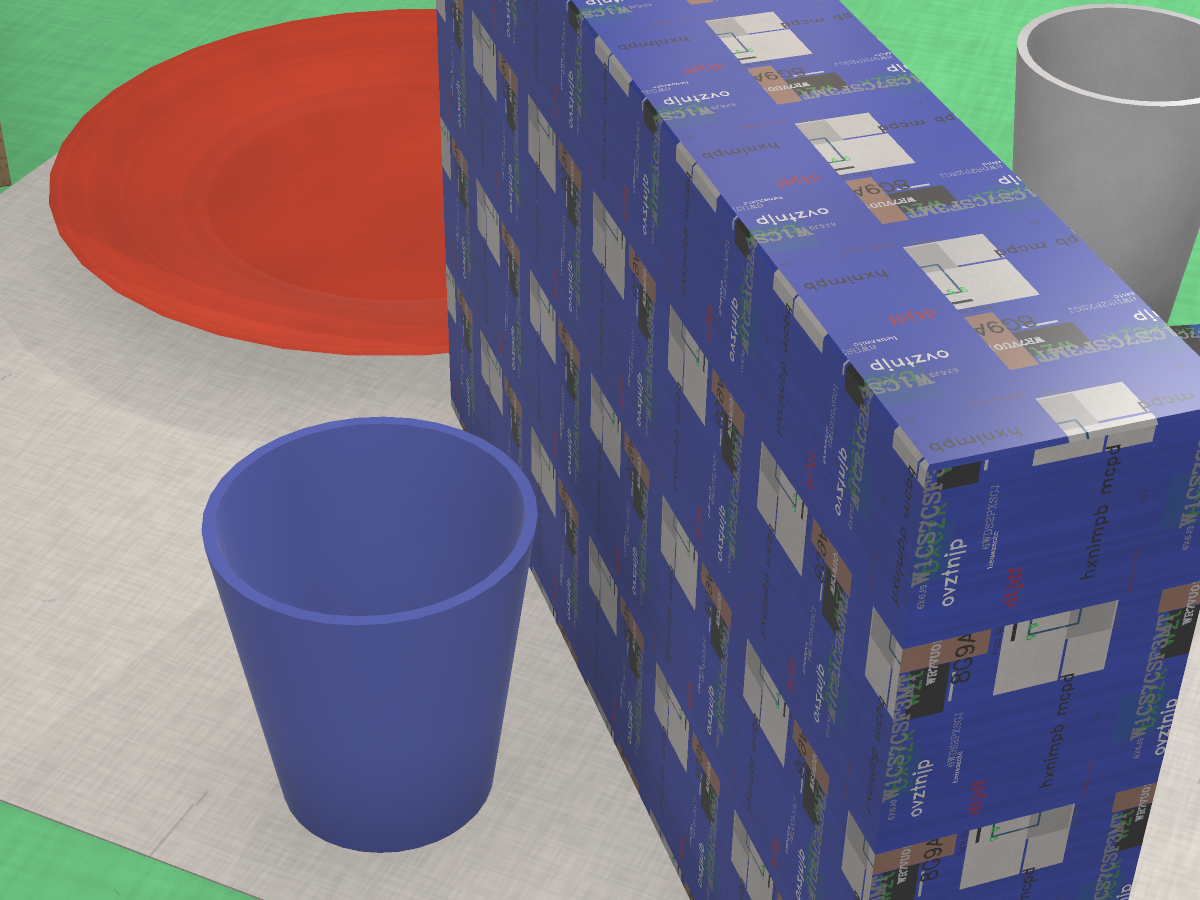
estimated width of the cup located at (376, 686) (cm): 7
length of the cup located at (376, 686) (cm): 11
